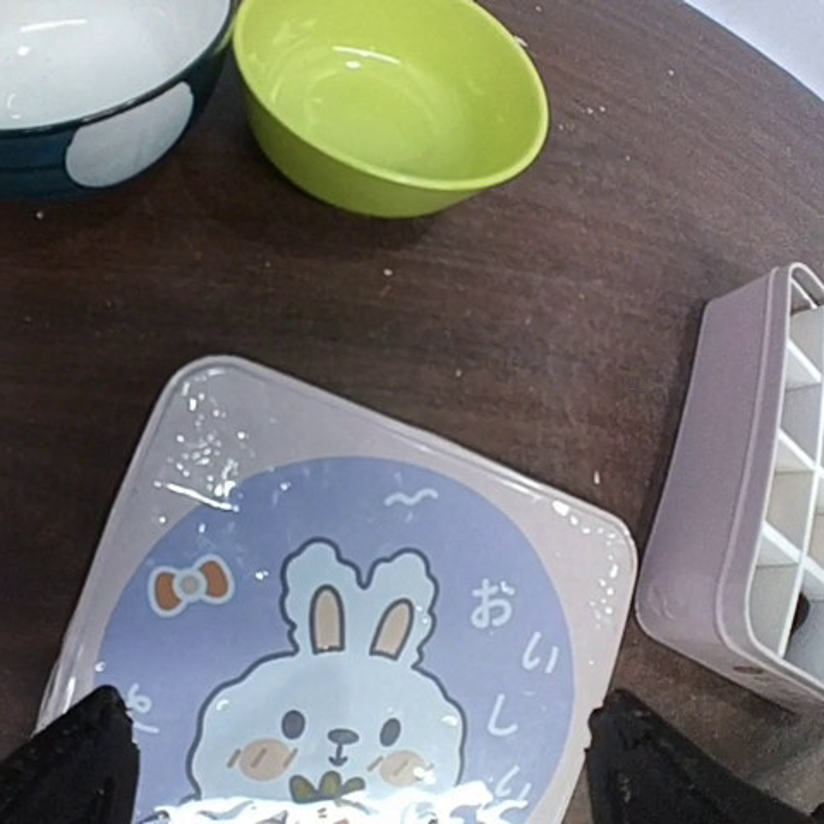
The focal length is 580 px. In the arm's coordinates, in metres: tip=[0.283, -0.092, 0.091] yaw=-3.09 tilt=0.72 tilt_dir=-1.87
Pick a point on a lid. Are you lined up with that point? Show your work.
Lid: at (351, 622)
Going straight down, the gripper lands at: (290, 663)
Error right in the image ≈ 0.019 m
Error up in the image ≈ 0.012 m
Image right, in the arm's axes = (cos(yaw), sin(yaw)) = (cos(-3.09), sin(-3.09)) = (-0.999, -0.052)
Image up, in the arm's axes = (-sin(yaw), cos(yaw)) = (0.052, -0.999)
Move = error right × image right + error up × image up = 0.019 × (-0.999, -0.052) + 0.012 × (0.052, -0.999) = (-0.018, -0.013) m
New position = tip + move = (0.283, -0.092) + (-0.018, -0.013) = (0.265, -0.105) m
Distance to move = √((-0.018)² + (-0.013)²) = 0.022 m
Lined up (within 0.02 m)? 0.022 ≥ 0.02, so no
